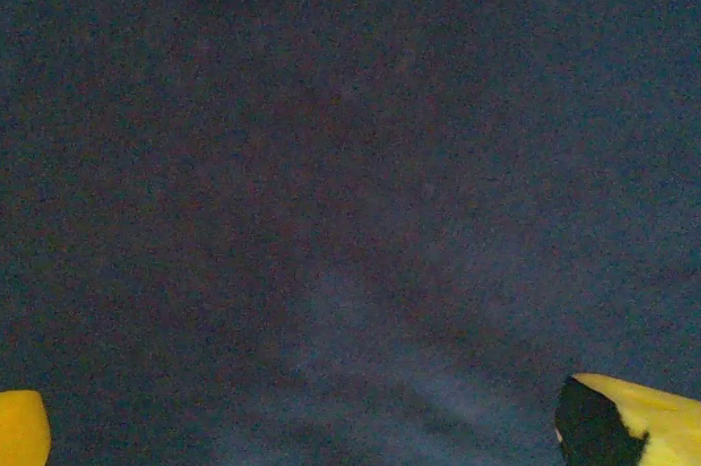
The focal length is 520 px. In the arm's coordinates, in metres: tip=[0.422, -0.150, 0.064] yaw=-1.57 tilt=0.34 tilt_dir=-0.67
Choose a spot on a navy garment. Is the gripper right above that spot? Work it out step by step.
Navy garment: at (297, 229)
Going straight down, the gripper lands at: (262, 309)
Gap right in the picture: about 0.009 m
Gap up in the picture: about 0.022 m
Picture right, in the arm's axes = (cos(yaw), sin(yaw)) = (cos(-1.57), sin(-1.57)) = (0.001, -1.000)
Picture up, in the arm's axes = (-sin(yaw), cos(yaw)) = (1.000, 0.001)
Move = gap right * picture right + gap up * picture up = 0.009 * (0.001, -1.000) + 0.022 * (1.000, 0.001) = (0.022, -0.009) m
Target = tip + move = (0.422, -0.150) + (0.022, -0.009) = (0.444, -0.159) m
Length of the move = sqrt(0.022^2 + (-0.009)^2) = 0.024 m
Lined up (within 0.02 m)? 0.024 >= 0.02, so no
